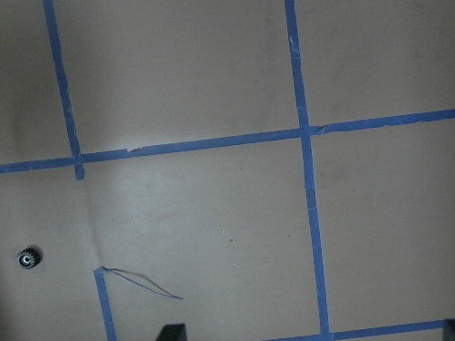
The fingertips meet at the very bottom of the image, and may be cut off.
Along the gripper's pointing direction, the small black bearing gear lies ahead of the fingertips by 29.7 cm.
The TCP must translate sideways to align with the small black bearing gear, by 28.9 cm to the left.
